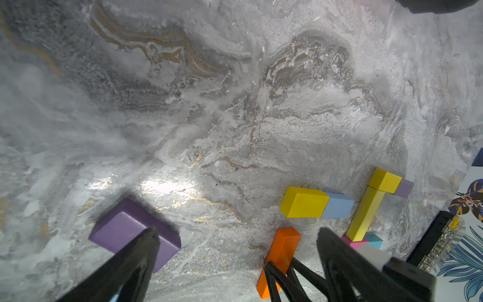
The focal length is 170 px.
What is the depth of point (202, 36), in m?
0.12
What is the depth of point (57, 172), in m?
0.11
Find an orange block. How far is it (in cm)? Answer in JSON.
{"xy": [287, 237], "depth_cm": 20.6}
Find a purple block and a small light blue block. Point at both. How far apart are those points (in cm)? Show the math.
Purple block: pixel (124, 221), depth: about 12.0 cm
Small light blue block: pixel (341, 202), depth: about 22.6 cm
Difference in the image plane: about 22.0 cm
Depth difference = 22.6 - 12.0 = 10.6 cm
Distance = sqrt(difference in the image plane^2 + depth difference^2) = sqrt(22.0^2 + 10.6^2) = 24.4 cm
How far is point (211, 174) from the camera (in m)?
0.15
